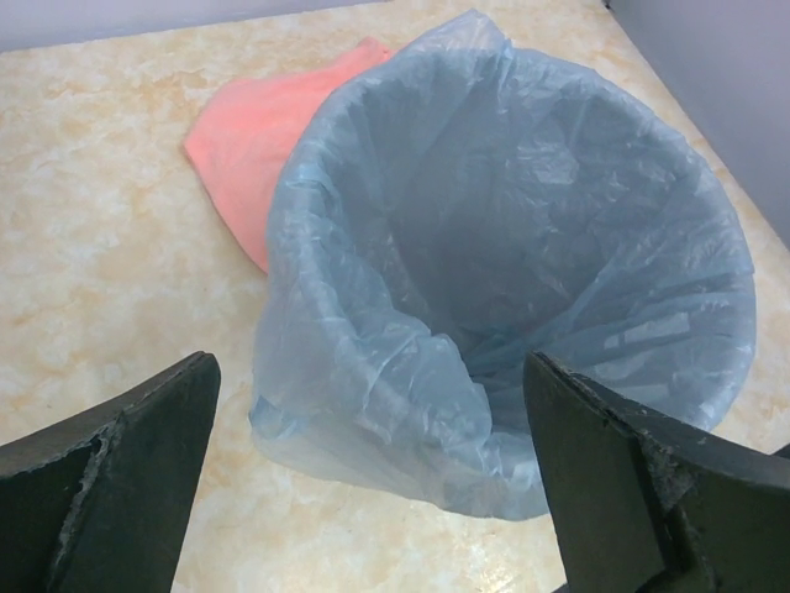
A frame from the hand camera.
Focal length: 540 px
claw tip to the trash bag at pixel column 504, row 221 distance: 0.283 metres
